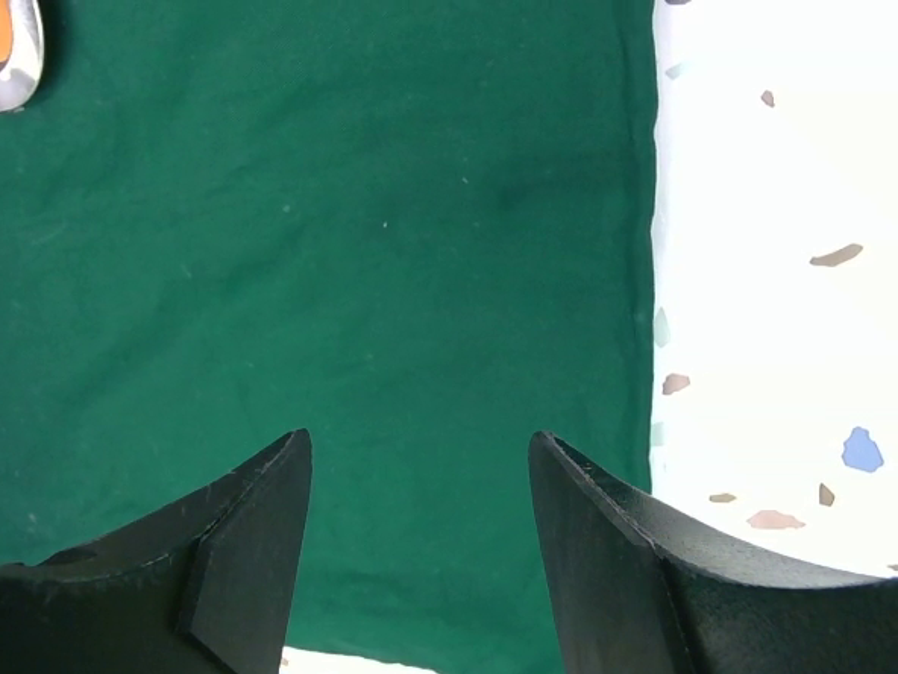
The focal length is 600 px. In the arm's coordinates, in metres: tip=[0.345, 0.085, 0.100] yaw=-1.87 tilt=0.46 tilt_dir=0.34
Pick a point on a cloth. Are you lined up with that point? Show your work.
Cloth: at (354, 220)
Spot straight below the gripper: (488, 310)
Error right in the picture ≈ -0.051 m
Error up in the picture ≈ 0.030 m
Picture right, in the arm's axes = (cos(yaw), sin(yaw)) = (cos(-1.87), sin(-1.87)) = (-0.295, -0.956)
Picture up, in the arm's axes = (-sin(yaw), cos(yaw)) = (0.956, -0.295)
Move = error right · picture right + error up · picture up = -0.051 · (-0.295, -0.956) + 0.030 · (0.956, -0.295) = (0.044, 0.040) m
New position = tip + move = (0.345, 0.085) + (0.044, 0.040) = (0.389, 0.125) m
Length of the move = √(0.044² + 0.040²) = 0.059 m
Lined up (within 0.02 m)? 0.059 ≥ 0.02, so no
